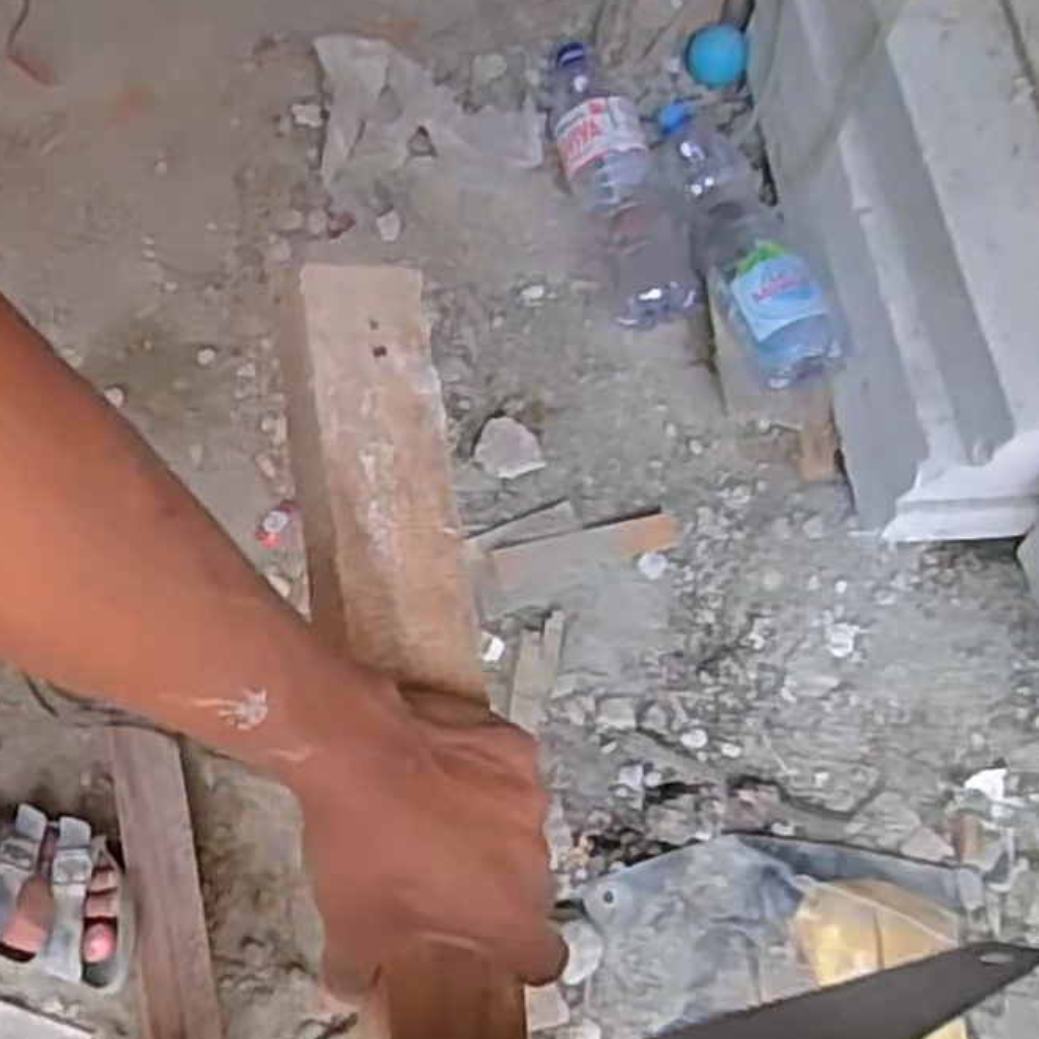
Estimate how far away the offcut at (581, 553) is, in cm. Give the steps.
Edges: (484, 574), (678, 533)
Real size ~ 18.7 cm
Size in pixels = sqrt((678 - 484)**2 + (574 - 533)**2) = 198 px
Focal length ~ 1180 px
Depth = focal length * real size / size in pixels = 1180 * 18.7 / 198 = 111.4 cm
